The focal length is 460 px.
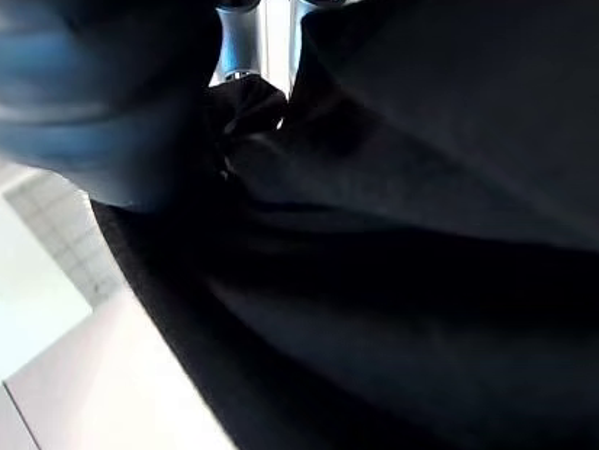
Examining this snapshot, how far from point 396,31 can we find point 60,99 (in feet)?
0.207

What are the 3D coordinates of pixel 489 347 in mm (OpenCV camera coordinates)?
(27, 17, 68)

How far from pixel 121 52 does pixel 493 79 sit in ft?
0.197

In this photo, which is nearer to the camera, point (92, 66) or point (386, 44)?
point (92, 66)

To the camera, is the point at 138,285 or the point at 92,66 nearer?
the point at 92,66

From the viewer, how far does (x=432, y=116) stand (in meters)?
0.081

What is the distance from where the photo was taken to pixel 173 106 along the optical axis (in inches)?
2.80

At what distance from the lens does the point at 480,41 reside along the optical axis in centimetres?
7.9

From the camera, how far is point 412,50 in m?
0.090

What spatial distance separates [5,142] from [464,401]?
82mm

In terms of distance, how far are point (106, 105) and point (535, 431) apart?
0.251 ft

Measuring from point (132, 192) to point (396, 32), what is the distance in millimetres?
59

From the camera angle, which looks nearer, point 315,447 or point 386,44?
point 315,447

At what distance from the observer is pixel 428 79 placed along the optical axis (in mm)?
84

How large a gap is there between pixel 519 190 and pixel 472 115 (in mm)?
16

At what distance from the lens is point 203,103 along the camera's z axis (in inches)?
3.10

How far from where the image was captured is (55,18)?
5.9 centimetres

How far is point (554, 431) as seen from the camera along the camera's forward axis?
0.067 m

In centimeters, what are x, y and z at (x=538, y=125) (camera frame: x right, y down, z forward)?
(3.9, -1.7, 7.7)

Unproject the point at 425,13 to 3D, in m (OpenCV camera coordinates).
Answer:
(0.026, -0.044, 0.093)

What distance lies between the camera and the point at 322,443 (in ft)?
0.211
